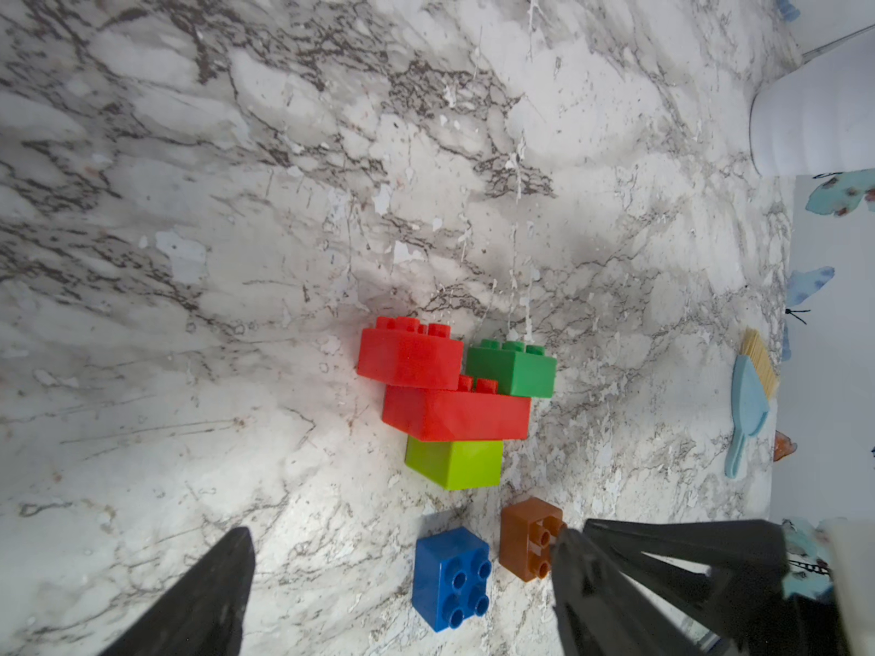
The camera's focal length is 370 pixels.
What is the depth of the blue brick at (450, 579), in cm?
18.0
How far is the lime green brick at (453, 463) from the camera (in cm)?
16.6
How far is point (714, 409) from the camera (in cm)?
39.7
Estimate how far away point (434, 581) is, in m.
0.168
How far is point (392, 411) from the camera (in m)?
0.158
